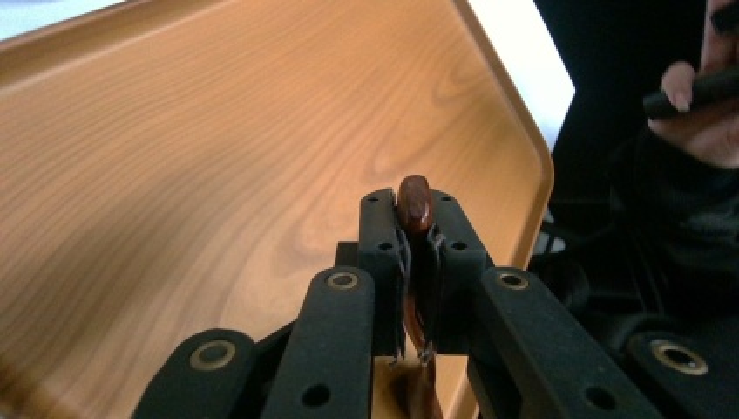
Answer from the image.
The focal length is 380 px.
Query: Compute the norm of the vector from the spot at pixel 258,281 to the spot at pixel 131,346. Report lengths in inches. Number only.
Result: 2.0
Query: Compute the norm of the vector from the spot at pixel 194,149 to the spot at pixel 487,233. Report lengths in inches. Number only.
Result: 8.3
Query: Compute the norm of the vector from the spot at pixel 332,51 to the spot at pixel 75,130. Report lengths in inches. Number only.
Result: 5.4
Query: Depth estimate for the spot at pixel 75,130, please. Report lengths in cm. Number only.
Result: 13.2
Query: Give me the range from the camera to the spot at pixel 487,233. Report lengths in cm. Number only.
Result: 28.7
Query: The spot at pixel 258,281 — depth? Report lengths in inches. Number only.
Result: 6.4
